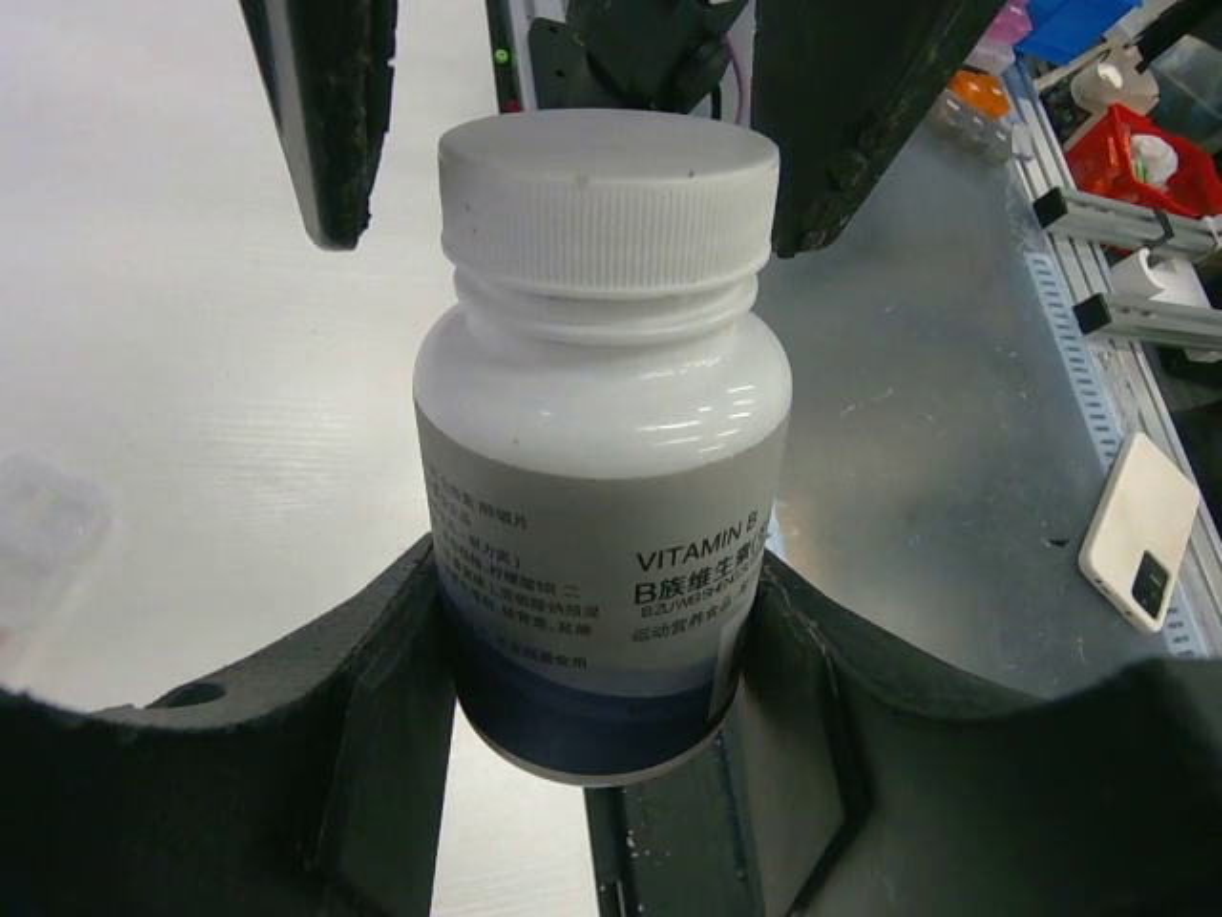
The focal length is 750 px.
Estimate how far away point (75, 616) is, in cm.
29.7
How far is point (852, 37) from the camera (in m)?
0.093
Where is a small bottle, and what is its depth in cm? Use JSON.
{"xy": [604, 383], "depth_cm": 8.2}
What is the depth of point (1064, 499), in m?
0.573
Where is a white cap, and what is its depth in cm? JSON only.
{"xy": [569, 201], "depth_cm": 7.2}
